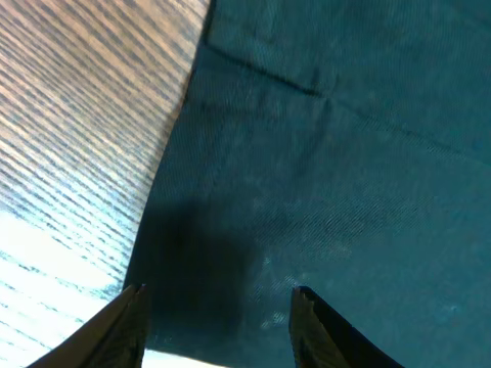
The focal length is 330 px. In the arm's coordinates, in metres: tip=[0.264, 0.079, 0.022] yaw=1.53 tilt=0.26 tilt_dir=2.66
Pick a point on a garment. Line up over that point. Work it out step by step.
Garment: at (351, 179)
Spot straight below the gripper: (209, 252)
Error right in the image ≈ 0.055 m
Error up in the image ≈ 0.028 m
Image right, in the arm's axes = (cos(yaw), sin(yaw)) = (cos(1.53), sin(1.53)) = (0.041, 0.999)
Image up, in the arm's axes = (-sin(yaw), cos(yaw)) = (-0.999, 0.041)
Move = error right × image right + error up × image up = 0.055 × (0.041, 0.999) + 0.028 × (-0.999, 0.041) = (-0.026, 0.056) m
Target = tip + move = (0.264, 0.079) + (-0.026, 0.056) = (0.238, 0.135) m
Length of the move = √((-0.026)² + 0.056²) = 0.062 m
Lined up already (within 0.02 m)? 0.062 ≥ 0.02, so no
